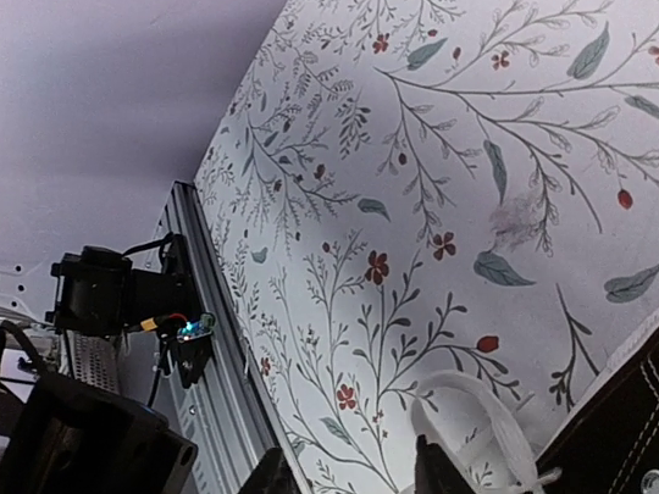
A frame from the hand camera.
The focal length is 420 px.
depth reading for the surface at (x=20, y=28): 14.9 inches
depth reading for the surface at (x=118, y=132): 20.9 inches
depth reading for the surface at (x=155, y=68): 19.5 inches
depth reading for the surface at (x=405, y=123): 9.4 inches
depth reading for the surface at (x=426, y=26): 9.4 inches
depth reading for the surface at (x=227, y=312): 14.4 inches
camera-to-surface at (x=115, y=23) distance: 17.1 inches
